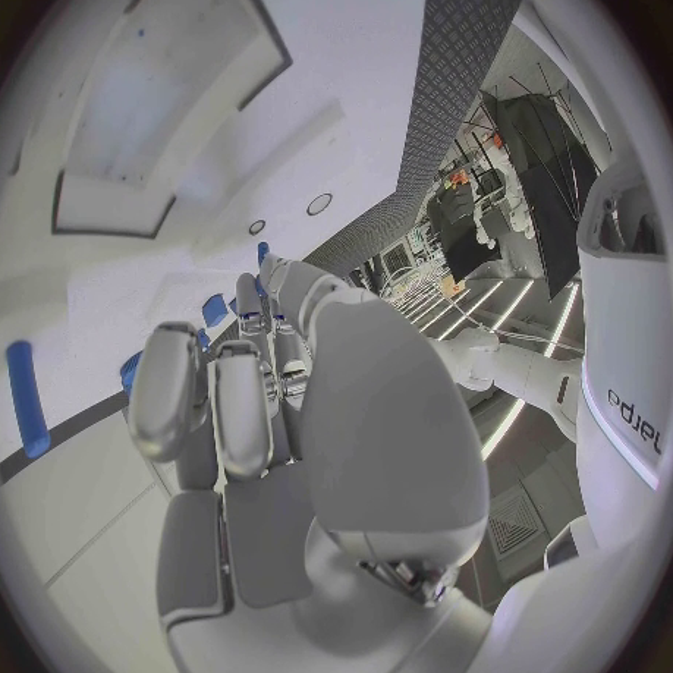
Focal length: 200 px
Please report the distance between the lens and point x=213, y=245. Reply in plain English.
From the lens, point x=213, y=245 is about 105mm away.
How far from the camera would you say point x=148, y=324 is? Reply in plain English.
In this image, the depth of point x=148, y=324 is roughly 118mm.
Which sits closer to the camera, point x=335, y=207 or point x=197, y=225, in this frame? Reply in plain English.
Point x=335, y=207 and point x=197, y=225 differ in depth, and the closer of them is point x=197, y=225.
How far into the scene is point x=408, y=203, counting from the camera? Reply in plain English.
From the viewpoint of this photo, point x=408, y=203 is 290mm away.
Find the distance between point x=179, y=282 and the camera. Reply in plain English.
The camera sees point x=179, y=282 at a depth of 109mm.
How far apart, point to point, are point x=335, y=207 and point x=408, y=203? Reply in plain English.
The vector from point x=335, y=207 to point x=408, y=203 has a length of 195mm.
